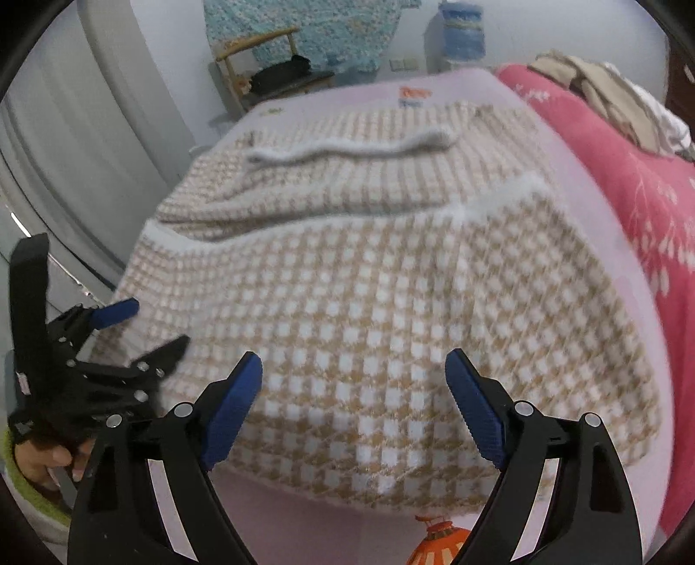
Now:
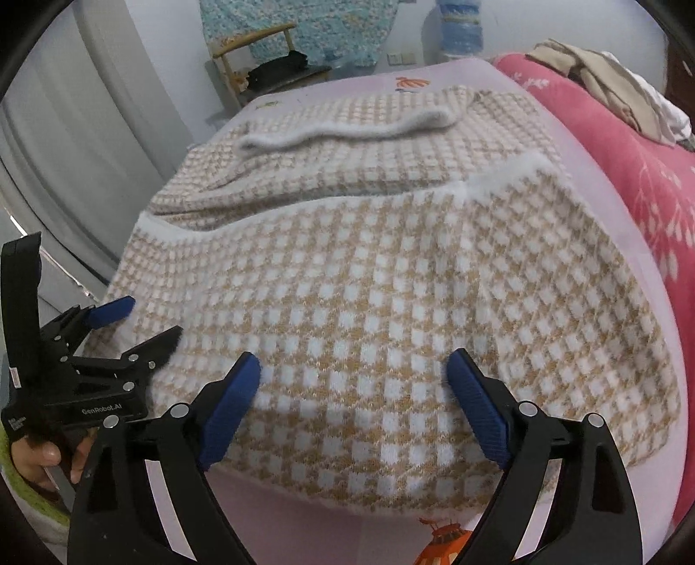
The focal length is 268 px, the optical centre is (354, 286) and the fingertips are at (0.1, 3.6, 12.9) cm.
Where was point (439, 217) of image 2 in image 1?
[438, 239]
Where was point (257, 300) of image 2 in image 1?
[267, 314]
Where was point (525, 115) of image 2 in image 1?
[525, 133]
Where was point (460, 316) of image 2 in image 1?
[456, 331]
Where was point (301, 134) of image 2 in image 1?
[306, 149]
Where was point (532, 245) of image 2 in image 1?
[525, 267]
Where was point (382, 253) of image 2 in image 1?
[385, 272]
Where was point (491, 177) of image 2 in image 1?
[489, 200]
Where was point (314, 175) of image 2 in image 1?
[320, 194]
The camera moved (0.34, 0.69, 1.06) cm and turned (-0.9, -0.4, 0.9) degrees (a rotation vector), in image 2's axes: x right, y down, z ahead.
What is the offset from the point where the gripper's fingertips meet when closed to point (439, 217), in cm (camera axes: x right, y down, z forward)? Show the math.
Match in image 1: (438, 239)
Lens distortion: too large to triangulate
Depth ~ 13.7 cm
Right of the camera ~ 4.6 cm
Down from the camera ~ -3.7 cm
From the fingertips = (right, down, depth) - fingertips = (4.6, -3.7, 13.7) - (0.1, 3.6, 12.9) = (4.5, -7.3, 0.8) cm
If I closed now, would that point be between the fingertips? no
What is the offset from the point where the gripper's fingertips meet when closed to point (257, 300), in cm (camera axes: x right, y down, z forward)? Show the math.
Match in image 1: (267, 314)
Lens distortion: small
With the camera's turn undone = (267, 314) rotated by (0.9, 0.4, -0.9) degrees = (270, 311)
Shift in x = 270 - 257 = 13 px
Pixels from centre = 270 - 354 = -84 px
Depth = (focal length * move right - pixels from centre * move ahead) / shift = (268 * 0.34 - (-84) * 1.06) / 13 = (91.12 - (-89.04)) / 13 = 180.16 / 13 = 13.9 cm
Right of the camera ~ -5.2 cm
Down from the camera ~ 0.8 cm
From the fingertips = (right, down, depth) - fingertips = (-5.2, 0.8, 13.9) - (0.1, 3.6, 12.9) = (-5.3, -2.8, 1.0) cm
If I closed now, would that point be between the fingertips? no
